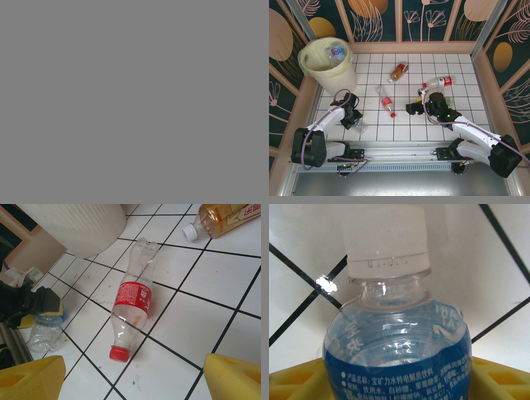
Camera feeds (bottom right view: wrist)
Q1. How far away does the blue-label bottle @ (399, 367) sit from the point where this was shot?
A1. 54mm

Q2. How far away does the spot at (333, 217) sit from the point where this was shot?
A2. 85mm

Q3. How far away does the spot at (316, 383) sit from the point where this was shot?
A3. 62mm

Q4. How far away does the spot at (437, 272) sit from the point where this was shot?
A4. 98mm

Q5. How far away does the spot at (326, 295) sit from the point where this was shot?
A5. 100mm

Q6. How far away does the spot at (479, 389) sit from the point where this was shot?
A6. 67mm

